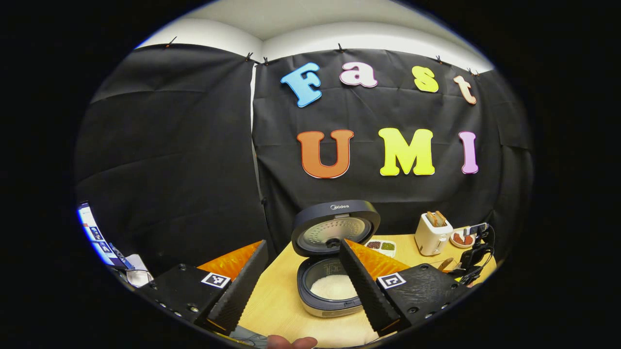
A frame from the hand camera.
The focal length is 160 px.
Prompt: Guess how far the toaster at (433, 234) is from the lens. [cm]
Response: ~41.7 centimeters

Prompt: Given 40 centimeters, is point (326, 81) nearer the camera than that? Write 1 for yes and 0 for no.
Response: 0

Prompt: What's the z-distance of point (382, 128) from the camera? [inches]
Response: ~29.6 inches

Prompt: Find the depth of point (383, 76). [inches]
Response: ~26.7 inches

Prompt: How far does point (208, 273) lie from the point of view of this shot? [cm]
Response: ~6.3 centimeters

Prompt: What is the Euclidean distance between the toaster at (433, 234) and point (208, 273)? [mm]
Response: ~679 millimeters

